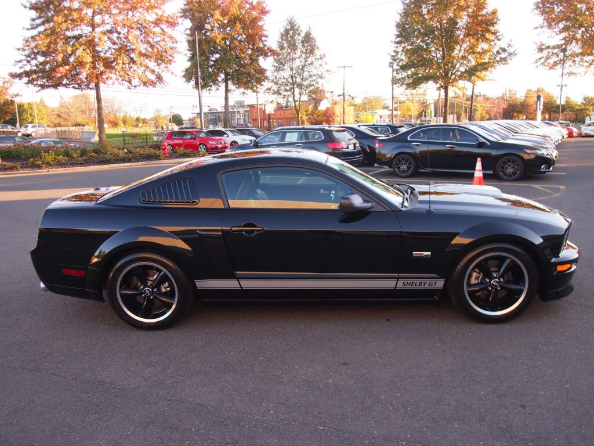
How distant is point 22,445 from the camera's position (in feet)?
8.56

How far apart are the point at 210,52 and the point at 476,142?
28.4 m

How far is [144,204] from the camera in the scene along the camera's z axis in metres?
4.08

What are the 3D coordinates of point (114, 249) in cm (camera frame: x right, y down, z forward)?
(-153, 22, 393)

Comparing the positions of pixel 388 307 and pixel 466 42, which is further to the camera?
pixel 466 42

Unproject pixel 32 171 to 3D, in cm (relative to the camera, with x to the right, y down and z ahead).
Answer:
(-1131, -222, 2006)

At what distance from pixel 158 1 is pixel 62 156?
11617mm

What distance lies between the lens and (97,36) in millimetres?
25344

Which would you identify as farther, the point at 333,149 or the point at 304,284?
the point at 333,149

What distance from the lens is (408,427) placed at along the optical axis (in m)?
2.64

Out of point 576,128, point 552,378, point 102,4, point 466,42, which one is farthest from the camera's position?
point 576,128

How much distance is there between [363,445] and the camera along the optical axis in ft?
8.24

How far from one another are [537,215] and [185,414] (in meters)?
3.22

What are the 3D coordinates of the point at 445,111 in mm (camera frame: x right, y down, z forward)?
(11236, -8466, 35531)

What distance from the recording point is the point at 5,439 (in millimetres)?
2658

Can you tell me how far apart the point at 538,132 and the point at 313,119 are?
53.0 m

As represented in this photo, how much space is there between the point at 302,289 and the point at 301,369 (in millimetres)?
776

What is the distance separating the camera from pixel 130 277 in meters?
4.01

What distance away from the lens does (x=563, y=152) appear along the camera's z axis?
23.5m

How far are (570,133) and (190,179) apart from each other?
49.1m

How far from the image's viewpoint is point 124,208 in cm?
407

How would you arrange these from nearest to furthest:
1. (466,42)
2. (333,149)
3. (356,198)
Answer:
(356,198) → (333,149) → (466,42)

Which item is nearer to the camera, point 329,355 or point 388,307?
point 329,355
